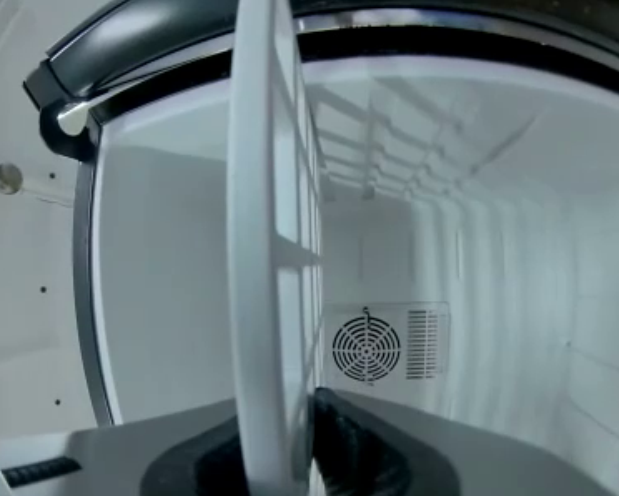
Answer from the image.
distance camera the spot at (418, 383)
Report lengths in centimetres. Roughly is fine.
26
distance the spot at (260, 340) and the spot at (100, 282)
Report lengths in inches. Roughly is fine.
5
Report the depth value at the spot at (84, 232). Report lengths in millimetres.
115
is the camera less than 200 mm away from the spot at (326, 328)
nope
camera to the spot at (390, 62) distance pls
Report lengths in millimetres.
90
